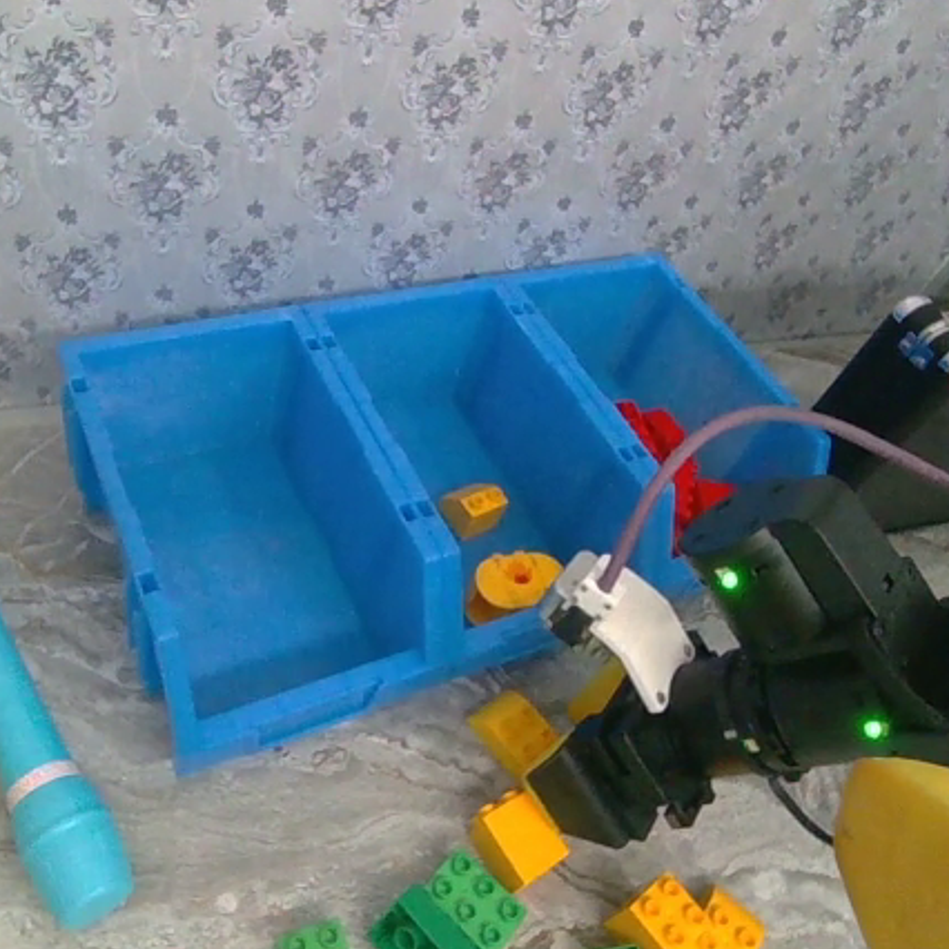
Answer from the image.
Which way in the image would the orange-yellow brick at (513, 729) need to slide to cover the teal tube, left or right?
[A] right [B] left

B

Asked which side of the orange lego at (517, 840) the teal tube is on, which answer would be the truth, right or left?
[A] left [B] right

A

